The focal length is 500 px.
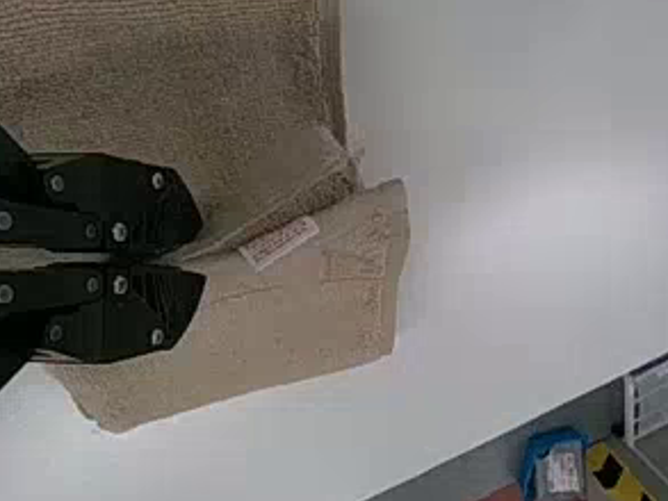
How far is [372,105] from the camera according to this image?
0.890ft

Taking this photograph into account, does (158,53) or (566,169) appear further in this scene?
(566,169)

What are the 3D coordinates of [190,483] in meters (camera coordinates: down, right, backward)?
(0.172, -0.105, -0.370)

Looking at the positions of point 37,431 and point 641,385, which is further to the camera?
point 641,385

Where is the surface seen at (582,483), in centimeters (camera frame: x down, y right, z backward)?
(87.3, 92.7, -175.9)

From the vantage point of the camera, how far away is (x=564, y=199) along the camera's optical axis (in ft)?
1.08

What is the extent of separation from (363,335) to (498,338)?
0.464ft

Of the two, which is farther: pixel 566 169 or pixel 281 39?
pixel 566 169

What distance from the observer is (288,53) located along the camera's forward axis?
0.23 m

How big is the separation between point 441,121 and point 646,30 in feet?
0.46

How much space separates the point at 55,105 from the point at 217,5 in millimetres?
79

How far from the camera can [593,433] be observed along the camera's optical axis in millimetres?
1895

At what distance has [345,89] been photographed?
0.867ft

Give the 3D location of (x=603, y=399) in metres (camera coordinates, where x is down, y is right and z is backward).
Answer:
(0.572, 1.029, -1.804)

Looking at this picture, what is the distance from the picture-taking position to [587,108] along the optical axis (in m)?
0.30

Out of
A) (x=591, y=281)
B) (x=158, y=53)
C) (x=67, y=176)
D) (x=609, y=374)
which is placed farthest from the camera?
(x=609, y=374)

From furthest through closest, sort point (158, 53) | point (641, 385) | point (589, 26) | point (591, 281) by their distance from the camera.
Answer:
1. point (641, 385)
2. point (591, 281)
3. point (589, 26)
4. point (158, 53)

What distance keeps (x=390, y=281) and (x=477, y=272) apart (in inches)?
3.96

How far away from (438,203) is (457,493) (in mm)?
1876

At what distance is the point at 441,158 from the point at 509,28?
80 mm

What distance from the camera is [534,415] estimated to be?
0.43 metres

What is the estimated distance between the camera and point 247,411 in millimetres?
349

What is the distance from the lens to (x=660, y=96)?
310 millimetres
